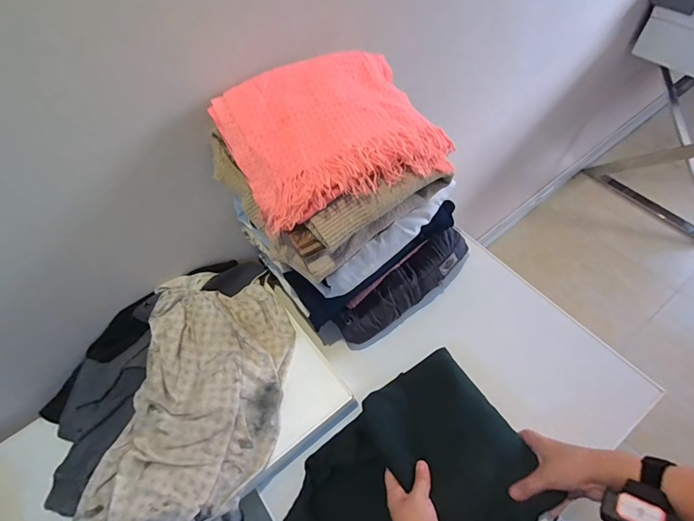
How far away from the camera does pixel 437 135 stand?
531 millimetres

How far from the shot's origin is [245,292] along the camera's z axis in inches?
27.58

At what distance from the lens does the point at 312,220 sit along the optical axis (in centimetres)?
47.0

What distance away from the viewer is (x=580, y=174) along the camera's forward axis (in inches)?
67.84

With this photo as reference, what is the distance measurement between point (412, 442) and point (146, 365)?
415 mm

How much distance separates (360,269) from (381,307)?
13.7 centimetres

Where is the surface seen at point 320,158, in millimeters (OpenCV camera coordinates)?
(-32, -122, 462)

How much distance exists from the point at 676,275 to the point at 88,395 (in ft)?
6.069

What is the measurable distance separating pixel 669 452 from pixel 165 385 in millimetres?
1486

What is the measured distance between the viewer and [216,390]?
0.588 meters

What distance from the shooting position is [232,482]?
0.531 meters

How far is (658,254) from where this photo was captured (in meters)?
1.494

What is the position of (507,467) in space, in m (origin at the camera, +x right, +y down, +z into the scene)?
(0.219, 0.283, 0.526)

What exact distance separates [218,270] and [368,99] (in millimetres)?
395

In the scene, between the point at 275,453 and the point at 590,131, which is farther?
the point at 590,131

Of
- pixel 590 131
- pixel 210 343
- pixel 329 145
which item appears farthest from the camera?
pixel 590 131

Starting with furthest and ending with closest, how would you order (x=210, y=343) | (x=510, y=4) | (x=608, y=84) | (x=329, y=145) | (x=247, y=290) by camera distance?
1. (x=608, y=84)
2. (x=510, y=4)
3. (x=247, y=290)
4. (x=210, y=343)
5. (x=329, y=145)

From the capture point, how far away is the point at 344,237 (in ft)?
1.552

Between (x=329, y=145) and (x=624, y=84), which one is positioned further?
(x=624, y=84)

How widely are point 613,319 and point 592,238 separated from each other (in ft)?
1.118

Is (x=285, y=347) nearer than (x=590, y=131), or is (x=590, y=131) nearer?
(x=285, y=347)

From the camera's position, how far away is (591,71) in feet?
4.208

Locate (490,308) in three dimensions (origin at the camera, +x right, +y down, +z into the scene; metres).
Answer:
(0.281, 0.094, 0.759)
